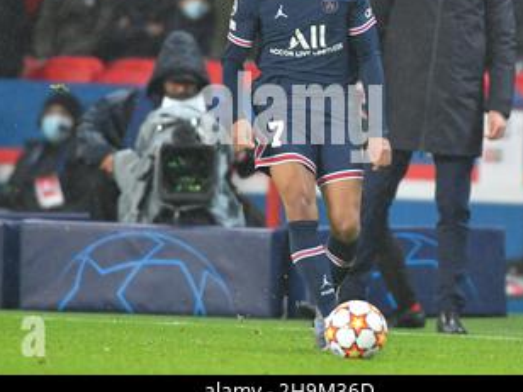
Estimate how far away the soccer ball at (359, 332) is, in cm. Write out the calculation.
Opposite edges: (324, 329), (388, 329)
Actual size: about 26.5 cm
Size in the image = 388 - 324 = 64 px
Focal length: about 2170 px
Depth = focal length * actual size / size in the image = 2170 * 26.5 / 64 = 898.5 cm
